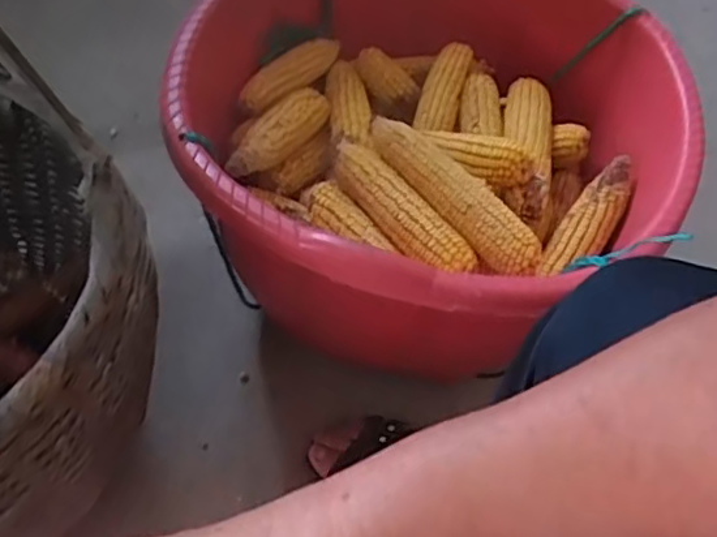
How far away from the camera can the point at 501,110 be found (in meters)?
0.82

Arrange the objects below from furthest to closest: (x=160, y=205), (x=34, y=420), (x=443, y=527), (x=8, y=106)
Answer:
(x=160, y=205), (x=8, y=106), (x=34, y=420), (x=443, y=527)

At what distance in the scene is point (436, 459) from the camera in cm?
22.5

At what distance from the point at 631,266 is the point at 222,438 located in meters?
0.52

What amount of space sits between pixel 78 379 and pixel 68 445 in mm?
45

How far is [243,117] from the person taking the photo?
0.78 metres

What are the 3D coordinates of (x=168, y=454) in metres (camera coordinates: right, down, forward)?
(-0.191, 0.187, 0.734)

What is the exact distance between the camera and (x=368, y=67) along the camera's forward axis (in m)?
0.81

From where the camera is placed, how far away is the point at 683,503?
220 millimetres

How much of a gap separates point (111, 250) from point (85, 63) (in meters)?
0.62

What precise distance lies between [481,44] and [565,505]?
2.471 ft

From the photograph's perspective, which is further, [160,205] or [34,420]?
[160,205]

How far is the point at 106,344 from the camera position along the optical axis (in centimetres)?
48.0

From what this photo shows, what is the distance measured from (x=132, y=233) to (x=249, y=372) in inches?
11.31

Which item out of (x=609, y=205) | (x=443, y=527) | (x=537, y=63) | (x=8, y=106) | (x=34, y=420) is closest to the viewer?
(x=443, y=527)

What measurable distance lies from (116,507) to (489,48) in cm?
65.1

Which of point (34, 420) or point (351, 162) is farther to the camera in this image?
point (351, 162)

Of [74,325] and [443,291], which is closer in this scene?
[74,325]

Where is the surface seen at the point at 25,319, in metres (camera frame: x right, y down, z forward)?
(-0.310, 0.048, 0.677)

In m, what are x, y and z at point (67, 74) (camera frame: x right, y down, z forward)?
(-0.391, -0.259, 0.976)

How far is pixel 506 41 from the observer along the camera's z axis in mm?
858

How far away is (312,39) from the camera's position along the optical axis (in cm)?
81.0

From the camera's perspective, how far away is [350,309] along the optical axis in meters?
0.59
